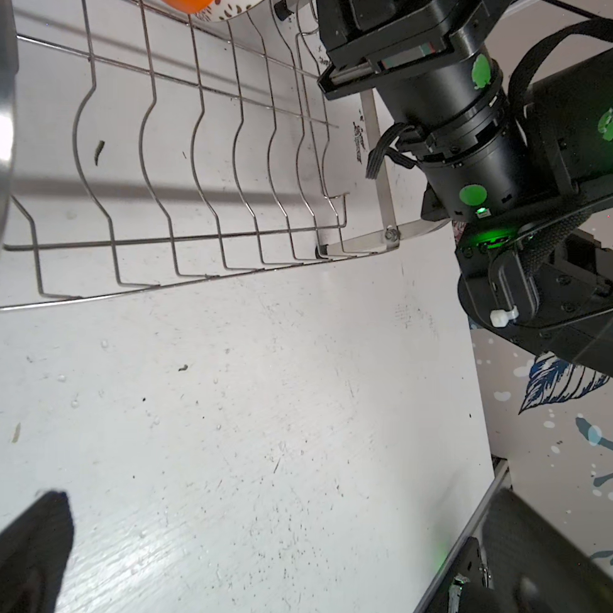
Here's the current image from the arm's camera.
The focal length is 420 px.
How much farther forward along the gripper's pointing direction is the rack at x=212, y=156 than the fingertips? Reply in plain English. The fingertips would come level with the rack at x=212, y=156 after a forward move of 0.258 m.
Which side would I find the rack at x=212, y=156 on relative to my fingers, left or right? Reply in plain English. Compared with the jaws, the rack at x=212, y=156 is off to the left.
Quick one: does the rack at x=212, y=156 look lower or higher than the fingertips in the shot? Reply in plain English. In the shot, the rack at x=212, y=156 appears higher than the fingertips.
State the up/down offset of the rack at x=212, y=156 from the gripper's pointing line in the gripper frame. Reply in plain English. Viewed through the wrist-mounted camera, the rack at x=212, y=156 is displaced vertically from the gripper's boresight by 0.014 m up.
